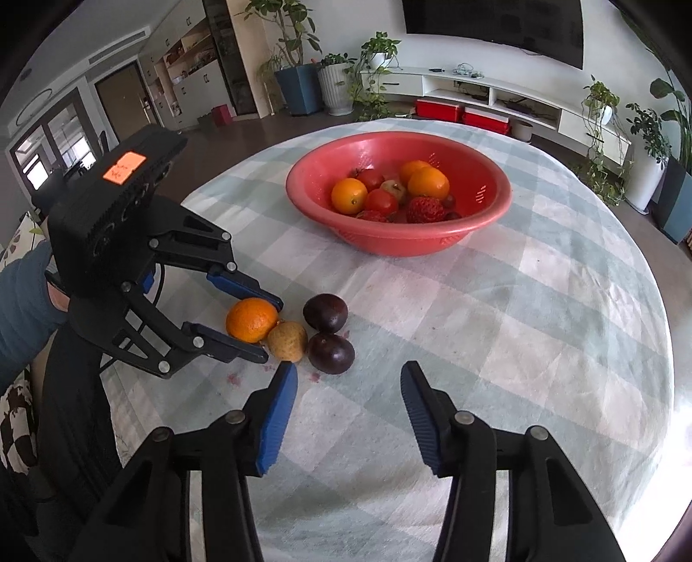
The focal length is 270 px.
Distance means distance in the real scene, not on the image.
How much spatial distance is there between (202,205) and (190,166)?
7.417ft

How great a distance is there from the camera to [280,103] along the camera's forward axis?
220.6 centimetres

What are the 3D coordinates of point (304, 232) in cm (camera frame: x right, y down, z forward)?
(-4.2, -6.8, 25.5)

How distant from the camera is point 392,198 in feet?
0.739

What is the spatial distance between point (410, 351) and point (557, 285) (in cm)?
15.0

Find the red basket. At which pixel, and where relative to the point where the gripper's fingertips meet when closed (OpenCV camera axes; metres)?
(475, 225), offset (0.080, -0.084, 0.019)

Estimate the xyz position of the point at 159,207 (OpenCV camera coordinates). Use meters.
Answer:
(-0.118, -0.059, 0.130)

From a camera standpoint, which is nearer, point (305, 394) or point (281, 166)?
point (305, 394)

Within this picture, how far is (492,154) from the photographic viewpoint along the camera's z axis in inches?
12.72

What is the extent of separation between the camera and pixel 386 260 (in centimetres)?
21.8

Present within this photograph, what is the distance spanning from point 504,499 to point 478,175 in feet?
0.865

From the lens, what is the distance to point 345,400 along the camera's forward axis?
0.156 meters

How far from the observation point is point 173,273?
0.253m

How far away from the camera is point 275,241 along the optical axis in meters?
0.253

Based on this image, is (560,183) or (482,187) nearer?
(482,187)

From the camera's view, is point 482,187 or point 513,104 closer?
point 482,187

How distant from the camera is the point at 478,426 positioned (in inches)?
2.73

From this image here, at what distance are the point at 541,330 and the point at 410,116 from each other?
81.89 inches
